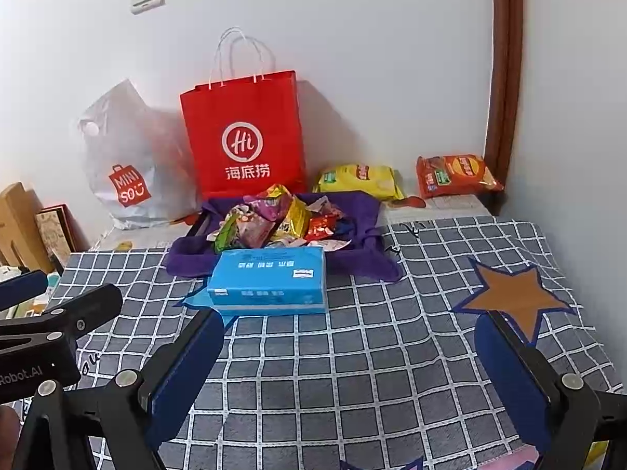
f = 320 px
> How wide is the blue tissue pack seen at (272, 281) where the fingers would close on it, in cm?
9.3 cm
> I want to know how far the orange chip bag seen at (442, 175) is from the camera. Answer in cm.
70.2 cm
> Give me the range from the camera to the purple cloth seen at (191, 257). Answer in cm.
47.2 cm
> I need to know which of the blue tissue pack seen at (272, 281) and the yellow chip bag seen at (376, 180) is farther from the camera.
the yellow chip bag
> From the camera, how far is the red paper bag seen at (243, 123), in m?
0.575 m
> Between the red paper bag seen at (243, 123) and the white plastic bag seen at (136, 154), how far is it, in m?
0.234 m
